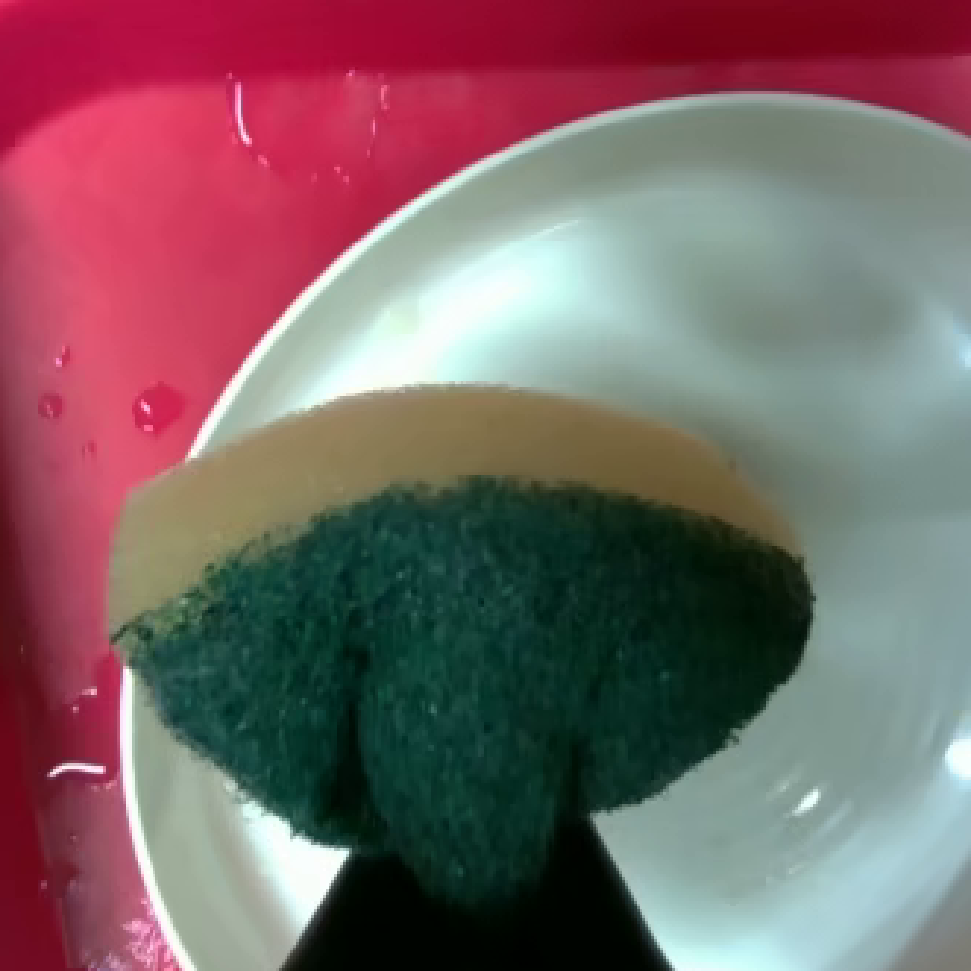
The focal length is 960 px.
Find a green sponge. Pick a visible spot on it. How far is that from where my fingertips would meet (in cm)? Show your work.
Where the fingertips would meet: at (475, 826), depth ≈ 9.5 cm
Green sponge: at (456, 664), depth ≈ 7.1 cm
Ahead = object depth − fingertip depth = 7.1 − 9.5 = -2.4 cm
Right of the fingertips ≈ -0.1 cm
Down from the fingertips ≈ -2.1 cm
Total distance = √(ahead² + right² + down²) = √((-2.4)² + (-0.1)² + (-2.1)²) = 3.2 cm
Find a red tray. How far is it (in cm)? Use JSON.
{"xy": [127, 133], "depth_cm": 13.7}
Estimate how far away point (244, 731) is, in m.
0.072
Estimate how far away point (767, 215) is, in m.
0.152
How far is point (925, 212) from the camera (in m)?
0.152
